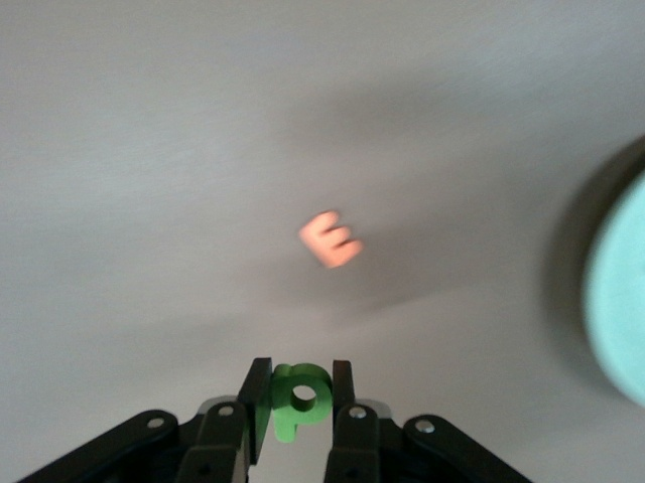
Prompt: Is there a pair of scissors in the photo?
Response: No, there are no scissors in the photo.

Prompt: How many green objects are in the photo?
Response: Just one

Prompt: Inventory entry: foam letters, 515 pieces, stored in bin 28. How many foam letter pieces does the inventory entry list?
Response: The entry lists 515 pieces.

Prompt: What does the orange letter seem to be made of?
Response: Foam, by the look of it

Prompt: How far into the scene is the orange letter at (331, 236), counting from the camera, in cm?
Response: 23.4

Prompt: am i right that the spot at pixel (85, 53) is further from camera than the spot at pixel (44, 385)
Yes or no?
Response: No

